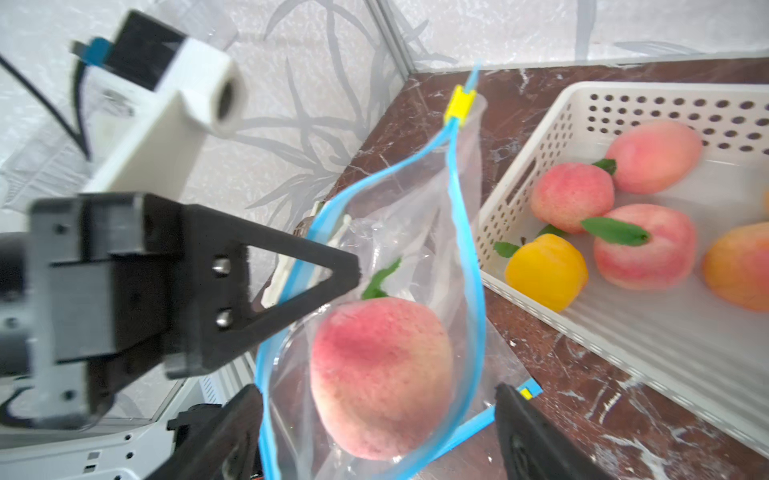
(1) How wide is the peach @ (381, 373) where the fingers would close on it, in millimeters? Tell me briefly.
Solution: The peach @ (381, 373) is approximately 68 mm in width.
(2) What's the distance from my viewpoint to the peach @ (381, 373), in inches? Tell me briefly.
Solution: The estimated depth of the peach @ (381, 373) from the camera is 4.7 in.
